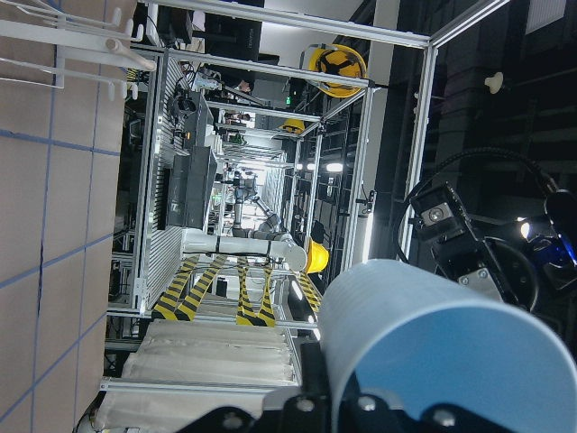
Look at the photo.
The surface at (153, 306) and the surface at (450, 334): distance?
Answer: Just about 2.06 metres.
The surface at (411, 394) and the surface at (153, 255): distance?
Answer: Just about 1.92 metres.
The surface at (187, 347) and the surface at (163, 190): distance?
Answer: Just about 1.07 metres.
